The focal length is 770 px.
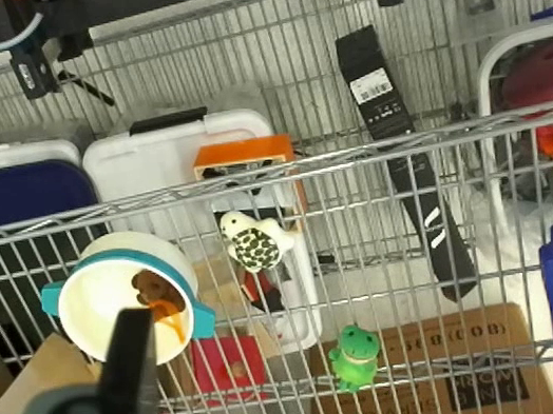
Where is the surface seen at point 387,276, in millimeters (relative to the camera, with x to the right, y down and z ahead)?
(200, 127, 1411)

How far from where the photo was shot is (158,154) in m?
1.127

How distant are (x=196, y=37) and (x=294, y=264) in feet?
1.277

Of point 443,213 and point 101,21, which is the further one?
point 443,213

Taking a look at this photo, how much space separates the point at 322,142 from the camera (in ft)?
4.263

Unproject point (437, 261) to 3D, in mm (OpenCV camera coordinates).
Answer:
(259, 90, 1268)

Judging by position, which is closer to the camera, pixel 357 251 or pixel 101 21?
pixel 101 21

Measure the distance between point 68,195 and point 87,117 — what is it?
263mm

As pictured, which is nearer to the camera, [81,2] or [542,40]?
[81,2]

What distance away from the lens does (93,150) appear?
1.133 m

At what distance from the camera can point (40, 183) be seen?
1.132 meters

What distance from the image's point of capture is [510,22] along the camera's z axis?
3.864 feet

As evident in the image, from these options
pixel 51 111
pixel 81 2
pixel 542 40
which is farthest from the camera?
pixel 51 111

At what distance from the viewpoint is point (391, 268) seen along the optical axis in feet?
4.678

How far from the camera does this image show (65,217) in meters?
0.736

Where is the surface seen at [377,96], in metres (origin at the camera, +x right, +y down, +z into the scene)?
(0.141, -0.155, 1.114)

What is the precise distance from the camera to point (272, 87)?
4.125 feet

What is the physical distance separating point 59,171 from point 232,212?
276 millimetres

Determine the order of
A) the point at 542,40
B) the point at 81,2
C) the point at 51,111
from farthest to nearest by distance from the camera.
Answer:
the point at 51,111 → the point at 542,40 → the point at 81,2

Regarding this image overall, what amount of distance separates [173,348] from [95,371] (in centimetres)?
14.6

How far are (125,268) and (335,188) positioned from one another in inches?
26.80

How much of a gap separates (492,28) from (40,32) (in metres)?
0.719

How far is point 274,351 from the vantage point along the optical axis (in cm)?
112.0
